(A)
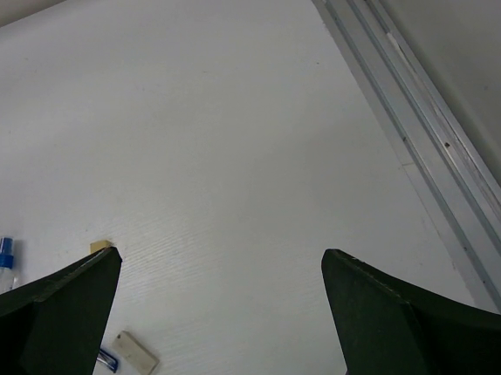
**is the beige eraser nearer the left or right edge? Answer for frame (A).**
Left

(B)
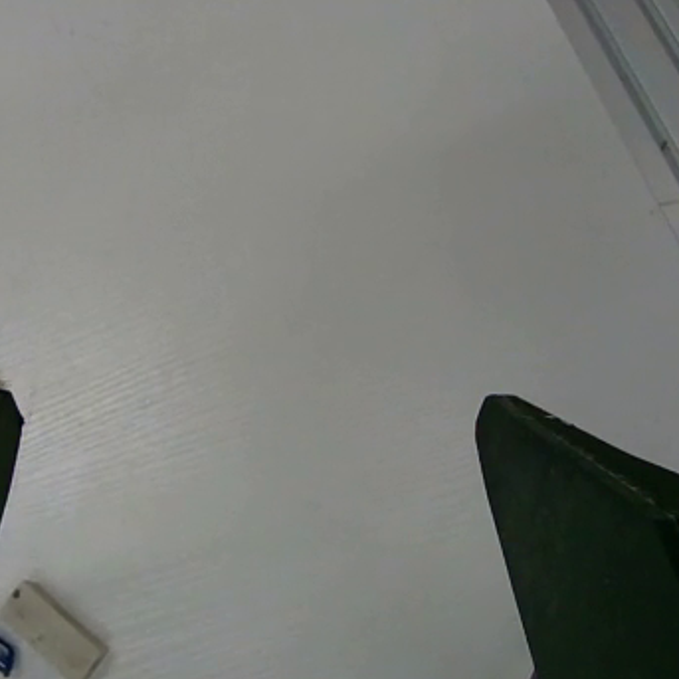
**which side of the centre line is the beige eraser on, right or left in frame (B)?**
Left

